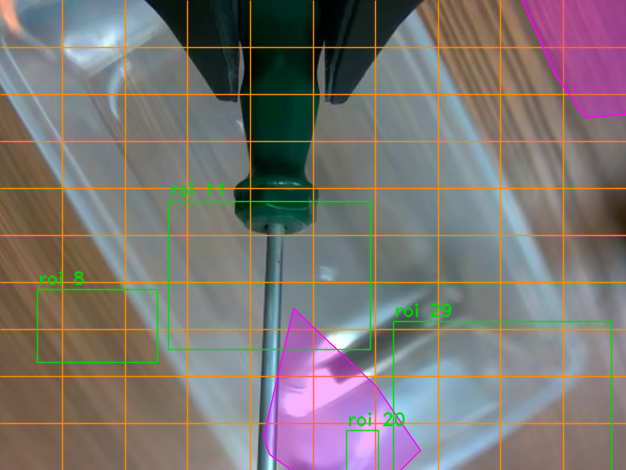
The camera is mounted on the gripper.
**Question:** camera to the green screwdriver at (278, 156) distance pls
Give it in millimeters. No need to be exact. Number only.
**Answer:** 81

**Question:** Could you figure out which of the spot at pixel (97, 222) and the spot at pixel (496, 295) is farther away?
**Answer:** spot at pixel (496, 295)

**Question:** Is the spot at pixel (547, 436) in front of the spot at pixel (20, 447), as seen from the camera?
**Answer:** nope

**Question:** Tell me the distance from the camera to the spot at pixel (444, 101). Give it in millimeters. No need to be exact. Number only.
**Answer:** 312

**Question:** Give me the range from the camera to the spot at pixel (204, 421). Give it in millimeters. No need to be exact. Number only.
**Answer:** 308

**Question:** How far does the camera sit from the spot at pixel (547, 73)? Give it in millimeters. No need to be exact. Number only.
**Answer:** 321

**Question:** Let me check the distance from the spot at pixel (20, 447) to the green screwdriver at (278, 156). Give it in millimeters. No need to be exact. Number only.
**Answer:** 342

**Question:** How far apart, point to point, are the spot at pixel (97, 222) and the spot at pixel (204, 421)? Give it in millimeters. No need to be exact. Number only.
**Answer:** 165

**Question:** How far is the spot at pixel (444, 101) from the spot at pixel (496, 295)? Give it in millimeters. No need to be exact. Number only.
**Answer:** 150

